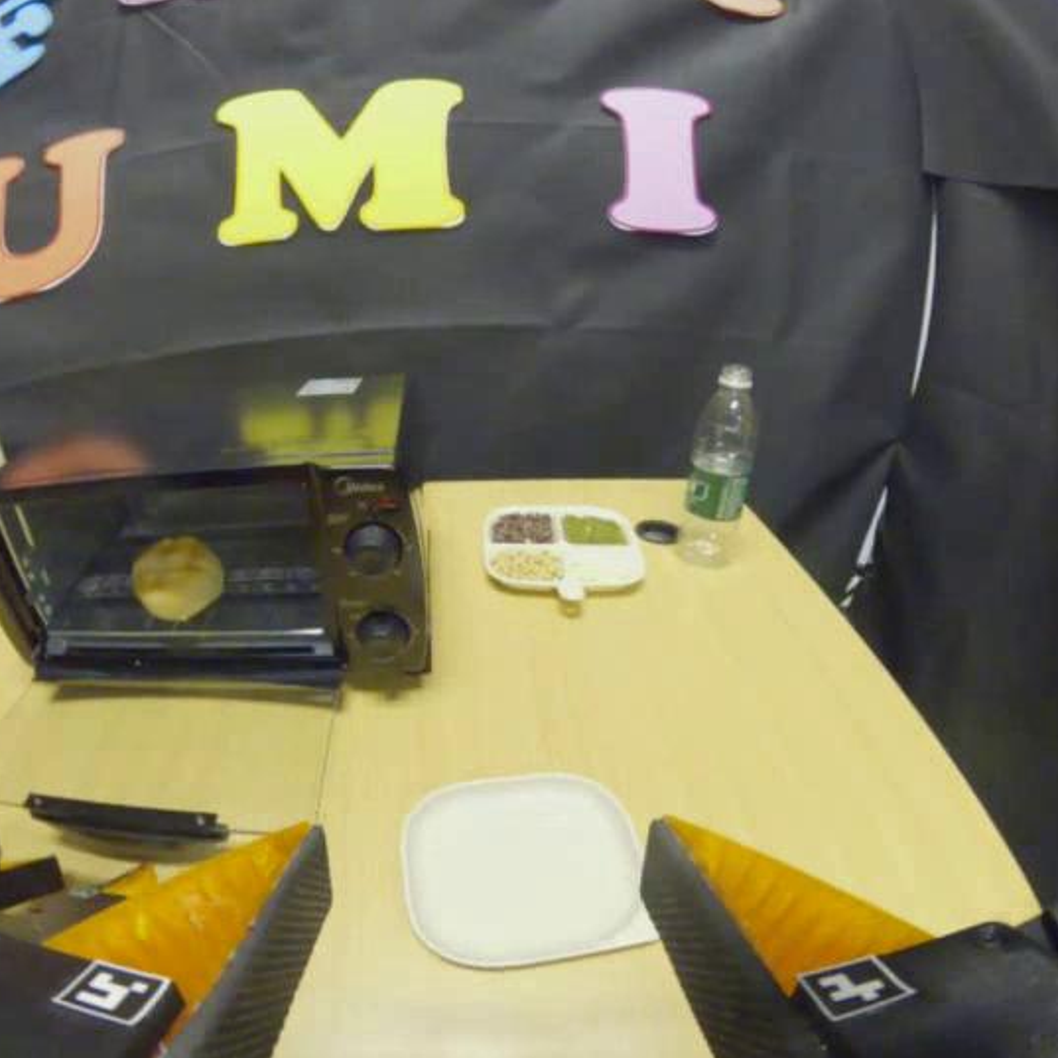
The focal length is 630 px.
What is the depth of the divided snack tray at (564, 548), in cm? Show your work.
Actual size ≈ 15.9 cm
Edge pixels: (483, 553), (643, 553)
Apparent size = 643 - 483 = 160 px
Distance = focal length · actual size / apparent size = 630 · 15.9 / 160 = 62.6 cm
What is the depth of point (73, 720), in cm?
42.7
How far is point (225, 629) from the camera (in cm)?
45.9
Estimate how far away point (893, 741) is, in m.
0.40
